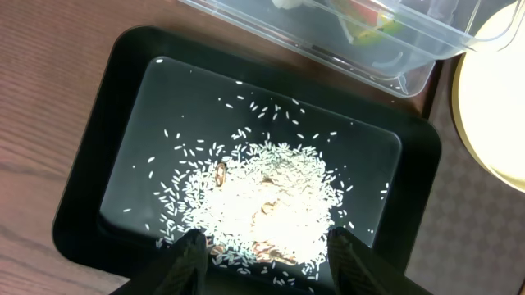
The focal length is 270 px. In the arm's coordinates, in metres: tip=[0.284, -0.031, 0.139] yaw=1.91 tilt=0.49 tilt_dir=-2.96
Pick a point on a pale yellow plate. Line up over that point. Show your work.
Pale yellow plate: pixel (489, 79)
Where the gripper would land: (248, 190)
Offset right in the picture ≈ 0.229 m
Offset up in the picture ≈ 0.108 m
Picture right, in the arm's axes = (cos(yaw), sin(yaw)) = (cos(1.91), sin(1.91)) = (-0.333, 0.943)
Picture up, in the arm's axes = (-sin(yaw), cos(yaw)) = (-0.943, -0.333)
Move = offset right × picture right + offset up × picture up = 0.229 × (-0.333, 0.943) + 0.108 × (-0.943, -0.333) = (-0.178, 0.180) m
Goal = tip + move = (0.284, -0.031) + (-0.178, 0.180) = (0.106, 0.149) m
Length of the move = √((-0.178)² + 0.180²) = 0.253 m
Lined up already (within 0.02 m)? 0.253 ≥ 0.02, so no
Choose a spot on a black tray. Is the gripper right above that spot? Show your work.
Black tray: pixel (383, 150)
Where the gripper would land: (248, 190)
Offset right in the picture ≈ 0.127 m
Offset up in the picture ≈ 0.038 m
Picture right, in the arm's axes = (cos(yaw), sin(yaw)) = (cos(1.91), sin(1.91)) = (-0.333, 0.943)
Picture up, in the arm's axes = (-sin(yaw), cos(yaw)) = (-0.943, -0.333)
Move = offset right × picture right + offset up × picture up = 0.127 × (-0.333, 0.943) + 0.038 × (-0.943, -0.333) = (-0.078, 0.107) m
Goal = tip + move = (0.284, -0.031) + (-0.078, 0.107) = (0.206, 0.076) m
Length of the move = √((-0.078)² + 0.107²) = 0.132 m
Lined up (within 0.02 m)? 0.132 ≥ 0.02, so no
